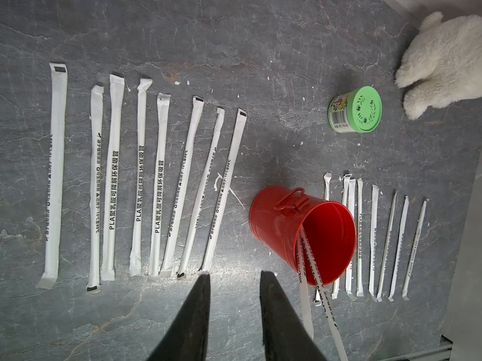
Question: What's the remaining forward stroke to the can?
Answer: Around 25.9 centimeters.

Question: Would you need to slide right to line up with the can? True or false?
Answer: True.

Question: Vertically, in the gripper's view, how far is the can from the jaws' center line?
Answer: 2.6 centimeters up.

